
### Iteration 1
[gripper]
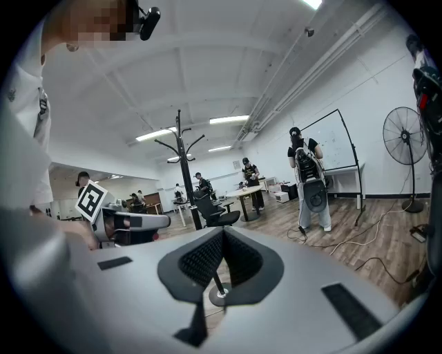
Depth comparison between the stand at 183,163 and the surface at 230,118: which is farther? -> The surface at 230,118.
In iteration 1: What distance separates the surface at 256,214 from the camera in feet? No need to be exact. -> 9 ft.
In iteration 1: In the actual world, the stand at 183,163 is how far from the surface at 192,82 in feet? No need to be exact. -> 9 ft.

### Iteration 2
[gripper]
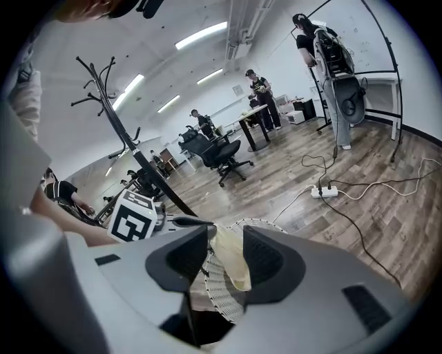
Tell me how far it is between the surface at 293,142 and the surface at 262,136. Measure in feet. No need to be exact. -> 4 ft.

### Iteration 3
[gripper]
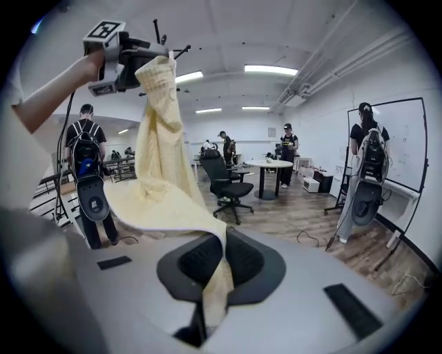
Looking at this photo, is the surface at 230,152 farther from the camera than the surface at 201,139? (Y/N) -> N.
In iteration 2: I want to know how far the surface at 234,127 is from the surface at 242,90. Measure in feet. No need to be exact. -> 7 ft.
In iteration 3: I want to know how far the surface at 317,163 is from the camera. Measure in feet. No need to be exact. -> 8 ft.
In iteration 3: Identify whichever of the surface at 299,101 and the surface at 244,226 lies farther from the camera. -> The surface at 299,101.
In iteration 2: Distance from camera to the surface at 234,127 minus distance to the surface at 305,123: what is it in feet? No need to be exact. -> 12 ft.
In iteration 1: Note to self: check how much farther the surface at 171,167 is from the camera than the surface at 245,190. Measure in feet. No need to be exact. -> 10 ft.
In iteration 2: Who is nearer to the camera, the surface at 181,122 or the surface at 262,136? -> The surface at 262,136.
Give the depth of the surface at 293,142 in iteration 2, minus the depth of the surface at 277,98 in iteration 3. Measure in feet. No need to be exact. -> -7 ft.
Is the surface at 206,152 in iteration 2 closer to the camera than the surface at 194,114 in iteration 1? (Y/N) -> Y.
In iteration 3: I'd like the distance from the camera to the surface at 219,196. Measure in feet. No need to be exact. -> 5 ft.
